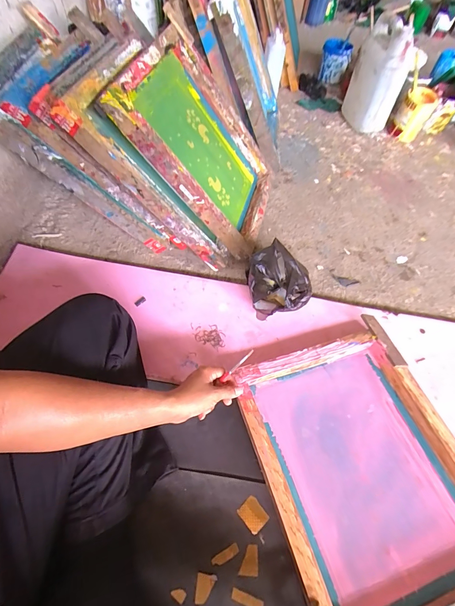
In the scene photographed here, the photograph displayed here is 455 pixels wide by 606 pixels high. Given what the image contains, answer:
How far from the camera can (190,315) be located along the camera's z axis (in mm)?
724

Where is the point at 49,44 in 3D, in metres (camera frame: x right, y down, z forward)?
(-0.393, -0.571, 0.693)

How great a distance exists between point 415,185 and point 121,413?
1095 mm

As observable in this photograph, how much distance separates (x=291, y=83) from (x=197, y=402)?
4.208 feet

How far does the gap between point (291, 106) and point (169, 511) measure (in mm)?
1355

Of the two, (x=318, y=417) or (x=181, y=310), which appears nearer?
(x=318, y=417)

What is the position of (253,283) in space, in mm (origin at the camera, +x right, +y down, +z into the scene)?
(55, -41, 670)

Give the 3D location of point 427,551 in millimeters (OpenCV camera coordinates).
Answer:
(325, 404, 510)

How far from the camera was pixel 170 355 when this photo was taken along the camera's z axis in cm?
67.1

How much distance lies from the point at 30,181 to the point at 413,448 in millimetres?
1054

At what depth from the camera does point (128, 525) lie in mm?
497

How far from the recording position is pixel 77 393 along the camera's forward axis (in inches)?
16.77

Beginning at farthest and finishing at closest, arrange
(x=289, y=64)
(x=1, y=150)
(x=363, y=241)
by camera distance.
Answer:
(x=289, y=64) → (x=363, y=241) → (x=1, y=150)

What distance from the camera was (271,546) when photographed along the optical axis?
0.51 meters

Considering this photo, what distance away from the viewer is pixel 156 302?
0.73m

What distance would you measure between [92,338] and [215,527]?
37.4 centimetres

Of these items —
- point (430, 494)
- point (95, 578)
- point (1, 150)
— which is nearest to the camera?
point (95, 578)

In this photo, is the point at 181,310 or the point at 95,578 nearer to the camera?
the point at 95,578

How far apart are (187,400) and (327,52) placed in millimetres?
1436

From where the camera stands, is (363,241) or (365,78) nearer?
(363,241)

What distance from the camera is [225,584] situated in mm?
482

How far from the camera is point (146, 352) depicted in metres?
0.66

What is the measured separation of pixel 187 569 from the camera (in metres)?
0.49
